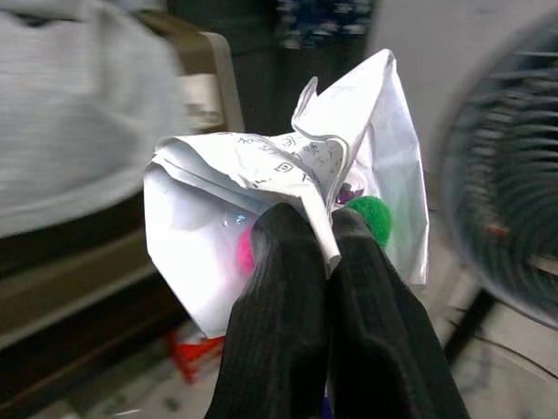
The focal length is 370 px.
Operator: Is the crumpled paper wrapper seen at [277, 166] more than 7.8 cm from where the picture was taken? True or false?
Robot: True.
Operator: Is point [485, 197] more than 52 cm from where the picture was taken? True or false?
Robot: False.
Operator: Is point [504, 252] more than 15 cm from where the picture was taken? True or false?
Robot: True.
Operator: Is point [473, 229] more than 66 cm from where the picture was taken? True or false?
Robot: False.
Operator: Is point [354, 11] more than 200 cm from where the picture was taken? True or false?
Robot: False.
